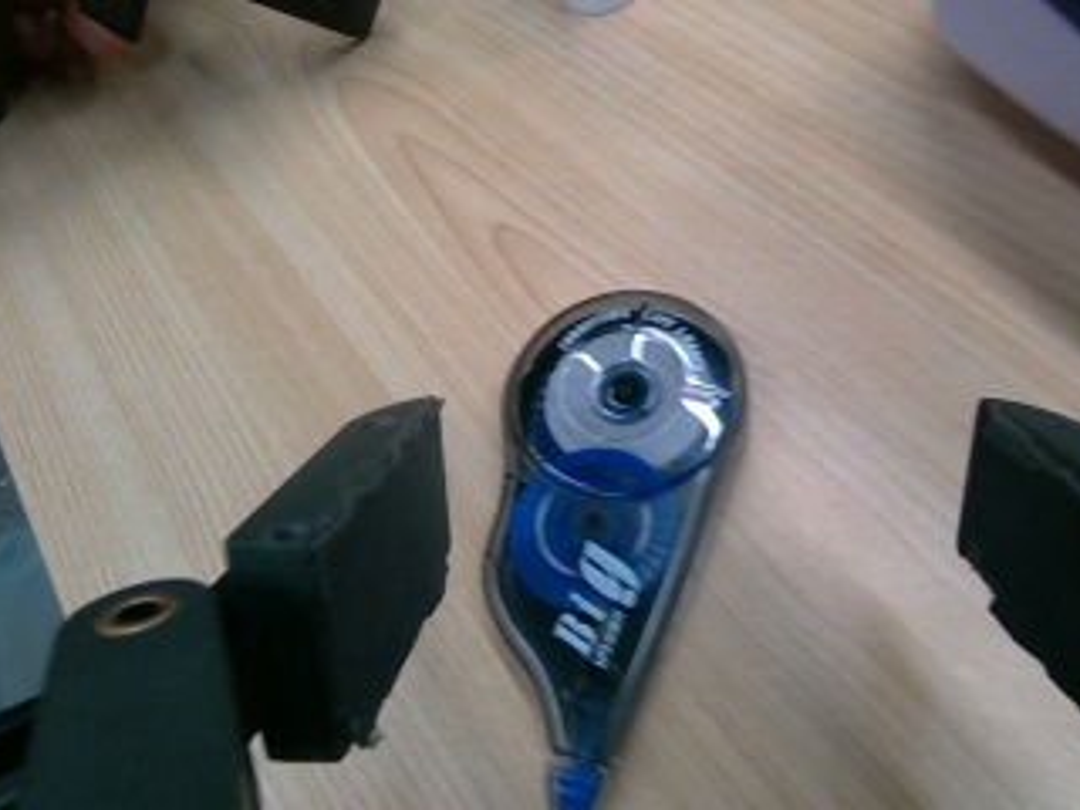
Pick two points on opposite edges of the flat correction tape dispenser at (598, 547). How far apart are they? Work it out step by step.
True size ≈ 3.7 cm
Edges: (496, 513), (685, 576)
Size in pixels = √((685 - 496)² + (576 - 513)²) = 199 px
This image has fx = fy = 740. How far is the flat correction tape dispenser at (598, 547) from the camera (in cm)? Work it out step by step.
Distance from the camera = focal length · true size / size in pixels = 740 · 3.7 / 199 = 13.8 cm
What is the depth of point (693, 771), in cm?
12.2
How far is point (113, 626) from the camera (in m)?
0.062
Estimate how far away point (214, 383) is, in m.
0.177
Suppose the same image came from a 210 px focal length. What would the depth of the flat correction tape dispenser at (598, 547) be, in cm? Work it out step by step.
Distance from the camera = focal length · true size / size in pixels = 210 · 3.7 / 199 = 3.9 cm
